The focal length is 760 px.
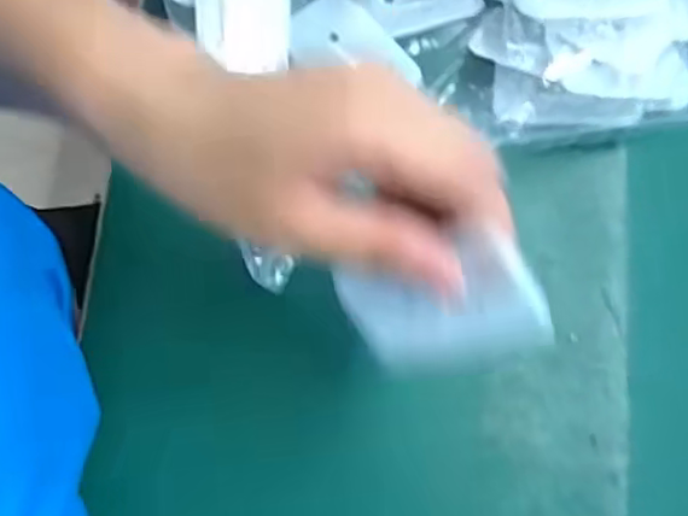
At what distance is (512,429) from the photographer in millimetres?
340

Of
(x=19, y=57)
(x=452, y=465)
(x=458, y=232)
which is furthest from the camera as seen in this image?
(x=452, y=465)

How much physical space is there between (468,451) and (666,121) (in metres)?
0.184

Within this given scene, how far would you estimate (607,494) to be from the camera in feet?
1.100

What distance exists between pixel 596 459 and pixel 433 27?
0.738ft

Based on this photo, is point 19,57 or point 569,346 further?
point 569,346

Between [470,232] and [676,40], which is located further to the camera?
[676,40]

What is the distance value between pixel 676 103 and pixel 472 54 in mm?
99

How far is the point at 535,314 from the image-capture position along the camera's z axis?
0.244m

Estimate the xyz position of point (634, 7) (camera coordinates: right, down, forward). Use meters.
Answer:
(0.132, -0.114, 0.346)

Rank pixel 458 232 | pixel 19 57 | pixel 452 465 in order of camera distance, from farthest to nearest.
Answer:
pixel 452 465, pixel 19 57, pixel 458 232

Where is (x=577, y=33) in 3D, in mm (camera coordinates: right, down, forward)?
(105, -101, 341)

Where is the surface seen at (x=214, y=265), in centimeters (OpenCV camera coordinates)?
(-5.9, 0.4, 34.9)

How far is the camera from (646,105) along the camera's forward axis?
354 mm

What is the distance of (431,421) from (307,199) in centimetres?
15.6

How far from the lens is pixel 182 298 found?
0.352 metres

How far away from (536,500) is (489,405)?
4.5cm

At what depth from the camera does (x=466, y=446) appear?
1.110 ft

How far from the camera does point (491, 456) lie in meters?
0.338

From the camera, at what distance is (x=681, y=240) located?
1.240ft

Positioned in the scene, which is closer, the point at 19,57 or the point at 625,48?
the point at 19,57

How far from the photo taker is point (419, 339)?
268 millimetres

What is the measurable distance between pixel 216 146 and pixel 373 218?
52mm
